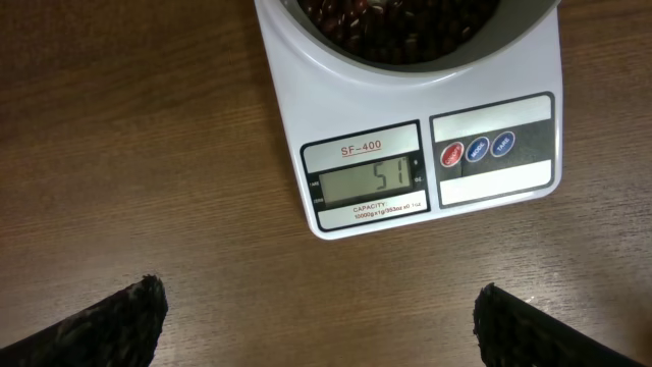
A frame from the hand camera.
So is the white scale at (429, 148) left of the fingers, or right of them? Right.
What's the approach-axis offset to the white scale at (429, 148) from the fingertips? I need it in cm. 11 centimetres.
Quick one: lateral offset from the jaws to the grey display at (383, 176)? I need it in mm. Right by 34 millimetres.
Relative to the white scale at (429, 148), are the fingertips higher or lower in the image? Lower.
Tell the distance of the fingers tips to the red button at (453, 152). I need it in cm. 13 centimetres.
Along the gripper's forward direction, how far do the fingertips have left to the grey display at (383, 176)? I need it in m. 0.10 metres.
